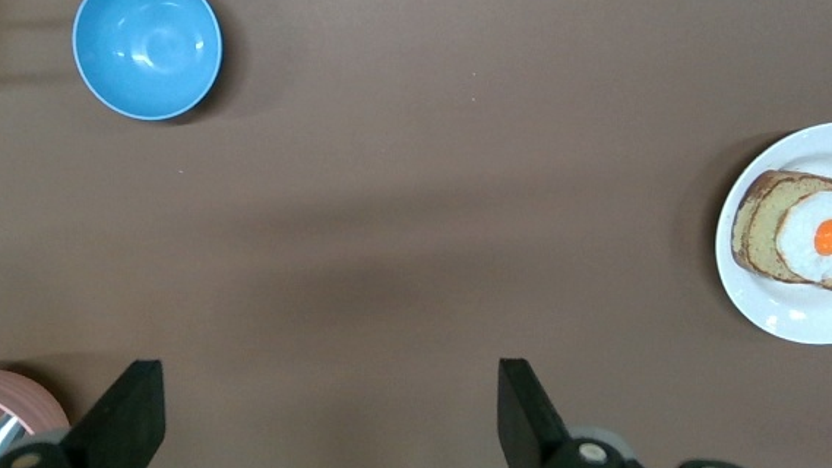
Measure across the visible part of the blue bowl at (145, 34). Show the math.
Actual size ≈ 13.1 cm
Edge pixels: (73, 43), (221, 43)
Apparent size = 221 - 73 = 148 px
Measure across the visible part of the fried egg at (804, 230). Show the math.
Actual size ≈ 7.7 cm
Edge pixels: (804, 199), (804, 277)
Apparent size = 277 - 199 = 78 px
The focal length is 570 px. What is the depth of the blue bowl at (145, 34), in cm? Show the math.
Depth = focal length × actual size / apparent size = 570 × 13.1 / 148 = 50.5 cm
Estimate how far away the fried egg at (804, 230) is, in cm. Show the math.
Depth = focal length × actual size / apparent size = 570 × 7.7 / 78 = 56.3 cm
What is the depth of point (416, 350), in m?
0.601
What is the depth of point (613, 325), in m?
0.593
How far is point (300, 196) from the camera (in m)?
0.579
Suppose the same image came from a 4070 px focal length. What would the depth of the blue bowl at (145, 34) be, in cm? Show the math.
Depth = focal length × actual size / apparent size = 4070 × 13.1 / 148 = 360.2 cm
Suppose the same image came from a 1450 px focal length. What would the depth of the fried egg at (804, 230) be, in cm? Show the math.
Depth = focal length × actual size / apparent size = 1450 × 7.7 / 78 = 143.1 cm
